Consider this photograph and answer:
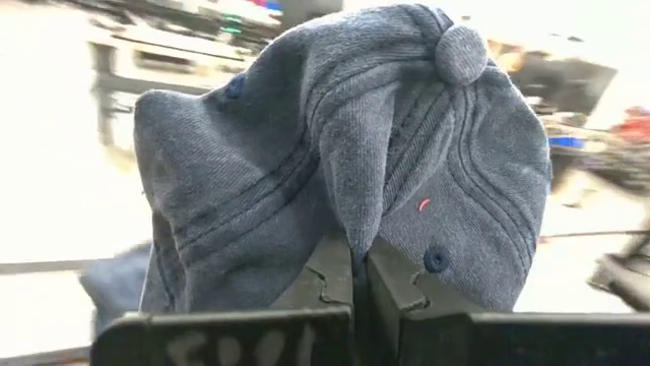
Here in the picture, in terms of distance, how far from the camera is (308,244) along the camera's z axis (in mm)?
109

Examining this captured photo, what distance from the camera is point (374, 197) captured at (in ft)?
0.32

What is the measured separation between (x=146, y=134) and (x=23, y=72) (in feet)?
9.94

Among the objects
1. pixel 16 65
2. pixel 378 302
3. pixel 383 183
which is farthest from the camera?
pixel 16 65

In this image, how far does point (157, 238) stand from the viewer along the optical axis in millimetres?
125

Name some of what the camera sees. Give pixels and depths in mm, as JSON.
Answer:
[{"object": "top button", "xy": [462, 53], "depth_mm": 106}, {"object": "blue cap", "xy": [335, 153], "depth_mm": 101}]

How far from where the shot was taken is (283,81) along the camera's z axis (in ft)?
0.38

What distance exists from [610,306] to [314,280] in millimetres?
1434

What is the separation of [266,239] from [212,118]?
0.05m

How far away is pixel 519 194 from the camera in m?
0.12

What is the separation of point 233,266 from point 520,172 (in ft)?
0.36

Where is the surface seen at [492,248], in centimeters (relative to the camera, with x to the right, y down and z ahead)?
(5.9, 2.2, 11.7)

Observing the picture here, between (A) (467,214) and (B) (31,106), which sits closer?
(A) (467,214)

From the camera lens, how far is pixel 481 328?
0.116ft

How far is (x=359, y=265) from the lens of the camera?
8.8 cm

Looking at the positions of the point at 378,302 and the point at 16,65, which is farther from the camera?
the point at 16,65

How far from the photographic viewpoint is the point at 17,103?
7.278 feet

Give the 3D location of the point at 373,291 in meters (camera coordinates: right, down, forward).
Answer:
(0.011, 0.026, 0.082)
